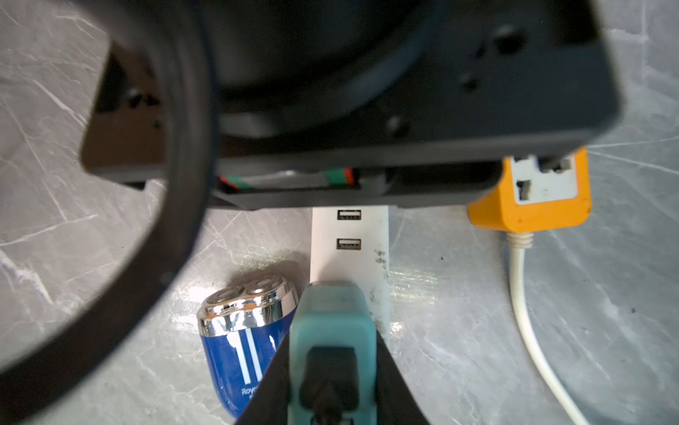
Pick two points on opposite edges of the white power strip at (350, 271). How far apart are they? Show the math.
Real size ≈ 4.1 cm
Endpoints: (309, 273), (389, 271)
Size in pixels = √((389 − 309)² + (273 − 271)²) = 80 px
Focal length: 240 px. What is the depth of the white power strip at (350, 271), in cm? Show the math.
Depth = focal length × real size ÷ size in pixels = 240 × 4.1 ÷ 80 = 12.3 cm
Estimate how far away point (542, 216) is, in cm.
12.7
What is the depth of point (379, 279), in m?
0.120
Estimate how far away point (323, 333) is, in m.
0.075
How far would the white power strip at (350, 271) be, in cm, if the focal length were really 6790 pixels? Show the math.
Depth = focal length × real size ÷ size in pixels = 6790 × 4.1 ÷ 80 = 348.0 cm
